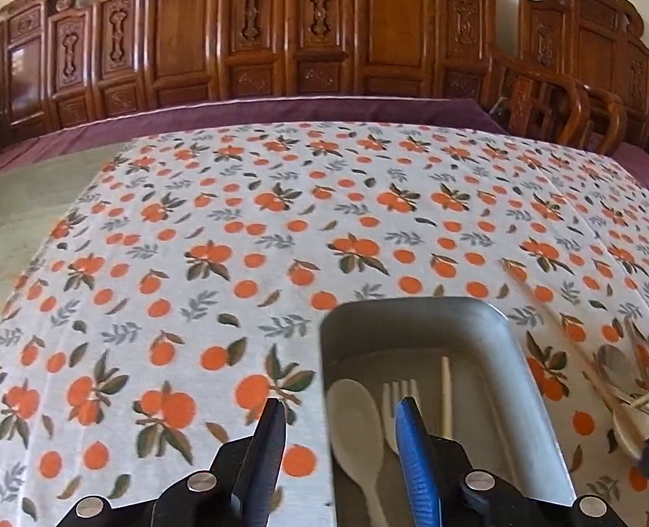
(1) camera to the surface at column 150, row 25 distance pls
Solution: 1048mm.
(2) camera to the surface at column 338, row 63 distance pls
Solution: 1142mm.
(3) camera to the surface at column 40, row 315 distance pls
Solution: 298mm.
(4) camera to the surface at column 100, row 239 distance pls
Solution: 387mm.
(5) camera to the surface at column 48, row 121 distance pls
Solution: 1152mm.
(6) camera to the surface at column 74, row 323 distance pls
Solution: 291mm.
